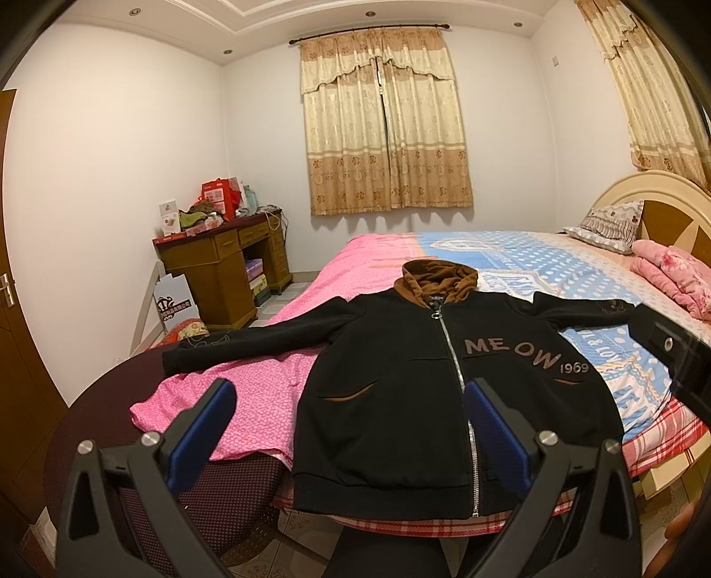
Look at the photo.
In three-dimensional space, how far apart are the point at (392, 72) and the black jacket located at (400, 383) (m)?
I get 2.55 m.

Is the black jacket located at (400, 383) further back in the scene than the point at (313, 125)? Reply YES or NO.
NO

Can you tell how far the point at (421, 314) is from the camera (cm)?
Its depth is about 59 cm.

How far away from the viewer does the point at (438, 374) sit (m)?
About 0.39 m.

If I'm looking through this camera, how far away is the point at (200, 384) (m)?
Somewhere near 0.41 m.

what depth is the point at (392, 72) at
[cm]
It's roughly 174 cm from the lens.

